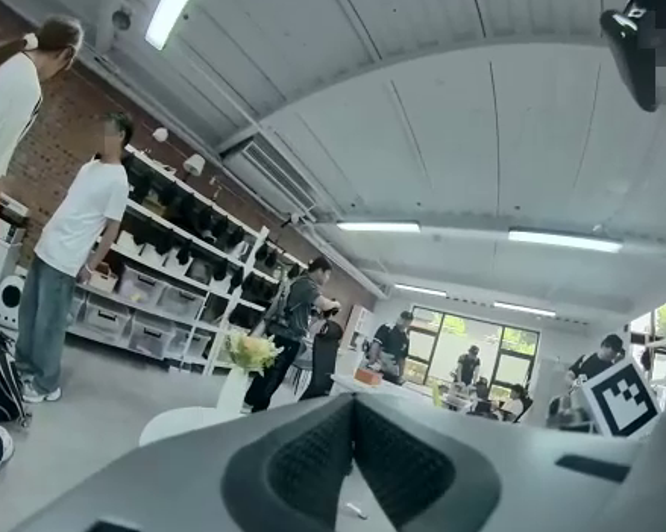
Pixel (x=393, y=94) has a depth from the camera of 5.1 feet.
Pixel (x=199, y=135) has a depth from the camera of 8.4 feet.
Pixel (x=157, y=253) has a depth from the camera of 6.5 feet.
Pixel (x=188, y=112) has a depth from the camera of 7.8 feet.
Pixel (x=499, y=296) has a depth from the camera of 12.3 feet.
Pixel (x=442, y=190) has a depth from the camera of 7.7 feet.
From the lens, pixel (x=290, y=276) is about 11.1 feet away.
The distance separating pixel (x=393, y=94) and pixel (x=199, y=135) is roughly 8.0 feet.
